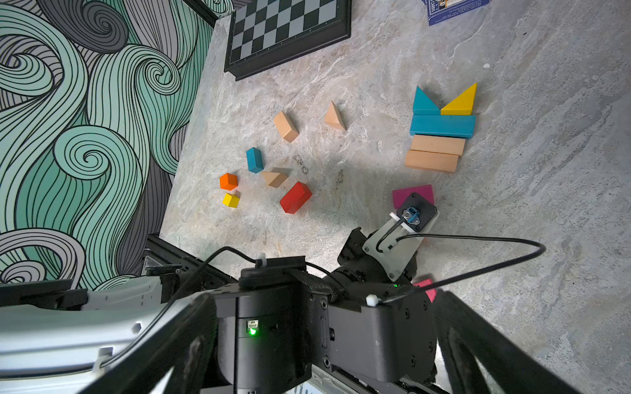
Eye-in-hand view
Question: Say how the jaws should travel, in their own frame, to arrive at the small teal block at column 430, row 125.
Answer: 174 mm right, 21 mm up and 309 mm forward

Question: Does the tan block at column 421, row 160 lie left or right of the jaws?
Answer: Right

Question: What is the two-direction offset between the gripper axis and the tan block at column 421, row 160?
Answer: 159 mm right and 26 mm down

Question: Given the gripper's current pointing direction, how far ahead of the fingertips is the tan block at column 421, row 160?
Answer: 282 mm

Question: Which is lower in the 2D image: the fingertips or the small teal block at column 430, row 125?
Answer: The fingertips

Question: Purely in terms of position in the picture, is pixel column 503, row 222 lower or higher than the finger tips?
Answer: Higher

